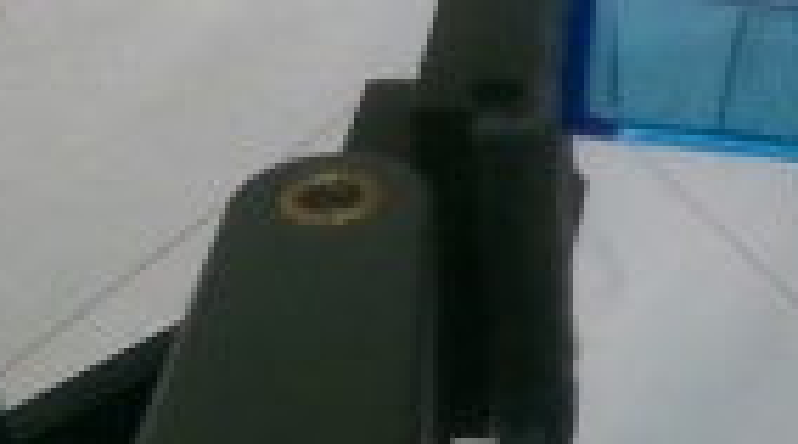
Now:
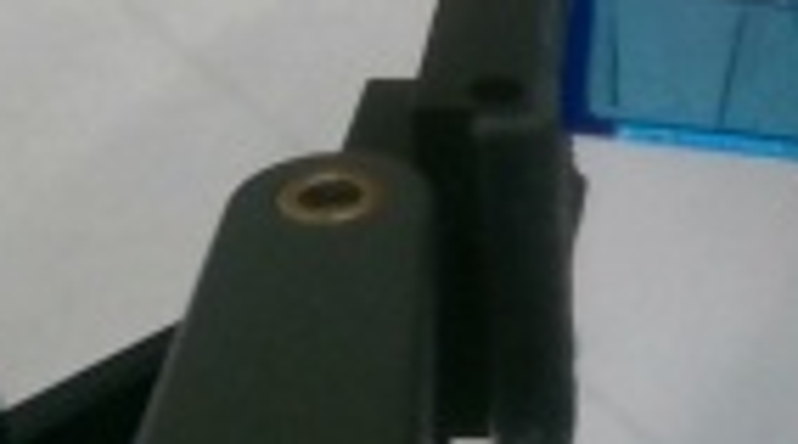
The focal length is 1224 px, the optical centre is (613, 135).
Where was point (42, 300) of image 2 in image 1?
[184, 82]
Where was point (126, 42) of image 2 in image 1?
out of view
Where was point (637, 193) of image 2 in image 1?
hidden
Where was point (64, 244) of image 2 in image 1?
[208, 32]
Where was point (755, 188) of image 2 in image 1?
out of view
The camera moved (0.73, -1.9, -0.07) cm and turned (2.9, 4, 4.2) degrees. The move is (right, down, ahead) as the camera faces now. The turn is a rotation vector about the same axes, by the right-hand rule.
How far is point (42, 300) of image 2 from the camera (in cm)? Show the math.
Match in image 1: (184, 82)
Lens distortion: small
Corrected for the turn = (184, 82) rotated by (-2.9, -4, -4.2) degrees = (85, 179)
Disparity in y = 179 − 300 = -121 px
Pixels from centre = 179 − 135 = 44 px
Depth = (focal length × move down − pixels from centre × move ahead) ÷ disparity = (1224 × (-1.9) − 44 × (-0.07)) ÷ (-121) = (-2325.6 − (-3.08)) ÷ (-121) = -2322.52 ÷ (-121) = 19.2 cm
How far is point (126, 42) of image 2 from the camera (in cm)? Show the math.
Match in image 1: out of view, so can't triangulate
Depth by eye ≈ 21.8 cm
